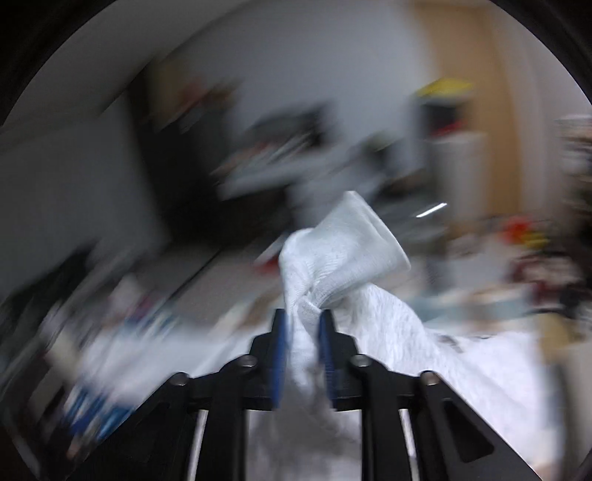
Q1. Depth estimate for the point at column 187, row 228, please. I need it in m.
A1. 2.20

Q2. Depth estimate for the point at column 108, row 211, please. I need it in m.
A2. 2.19

Q3. Depth estimate for the point at column 396, row 266, please. I need it in m.
A3. 0.13

